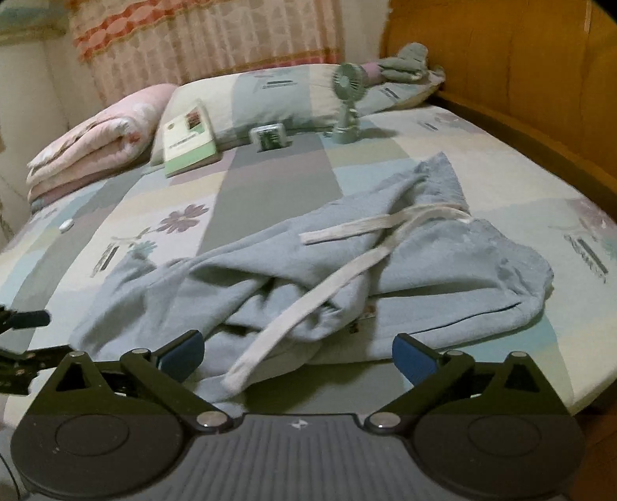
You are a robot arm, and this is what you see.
**Question:** In three-dimensional space, how far apart are the point at <74, 132> and the point at <63, 180> in cm?
**Answer:** ~24 centimeters

**Question:** In three-dimensional space, how far apart are the point at <477, 299> and the point at <465, 257> in cm?
**Answer:** ~5 centimeters

**Question:** In three-dimensional space, how far apart are the point at <371, 479> and the point at <391, 320> in cm?
**Answer:** ~25 centimeters

**Question:** How much greater is the camera distance to the point at <477, 299> than to the point at <371, 479> in cm?
**Answer:** ~23 centimeters

**Question:** How far away does the point at <74, 132> sit from the point where this was shot in cm?
**Answer:** ~89 centimeters

**Question:** Which one is more in the foreground, the point at <63, 180> or the point at <219, 423>?
**Answer:** the point at <219, 423>

**Question:** Find the depth of the point at <465, 257>. Give it in cm.
**Answer:** ~28 centimeters

